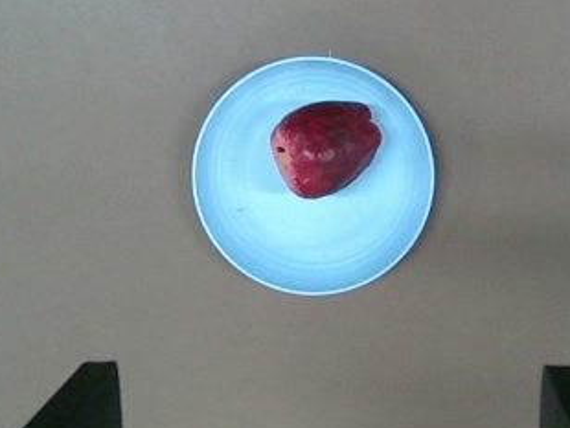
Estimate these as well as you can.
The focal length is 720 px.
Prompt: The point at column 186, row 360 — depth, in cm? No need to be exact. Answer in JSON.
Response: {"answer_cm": 66}

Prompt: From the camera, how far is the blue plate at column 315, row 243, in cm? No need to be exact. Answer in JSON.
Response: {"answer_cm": 62}

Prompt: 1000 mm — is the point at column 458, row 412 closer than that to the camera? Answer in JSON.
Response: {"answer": true}

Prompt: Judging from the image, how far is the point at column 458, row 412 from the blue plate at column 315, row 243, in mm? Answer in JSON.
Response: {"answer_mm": 203}

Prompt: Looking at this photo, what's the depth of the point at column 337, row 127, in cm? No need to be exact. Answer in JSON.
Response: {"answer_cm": 52}

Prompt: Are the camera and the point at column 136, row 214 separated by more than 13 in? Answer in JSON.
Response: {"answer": true}

